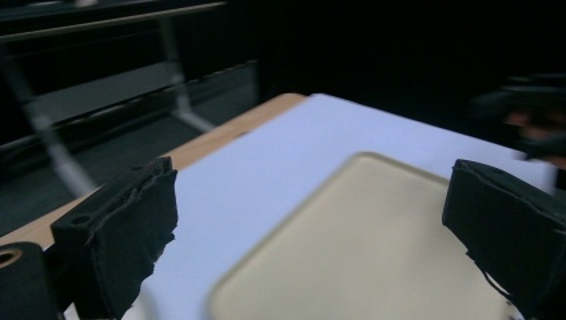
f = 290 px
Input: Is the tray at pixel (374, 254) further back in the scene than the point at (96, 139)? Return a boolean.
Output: False
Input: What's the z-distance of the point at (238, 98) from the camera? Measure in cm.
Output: Roughly 233.4 centimeters.
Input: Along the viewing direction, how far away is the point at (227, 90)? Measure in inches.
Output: Roughly 97.6 inches.
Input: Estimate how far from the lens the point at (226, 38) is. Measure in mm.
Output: Roughly 2619 millimeters.
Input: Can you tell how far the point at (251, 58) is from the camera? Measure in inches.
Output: Roughly 116.6 inches.
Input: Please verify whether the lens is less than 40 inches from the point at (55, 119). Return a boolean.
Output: False
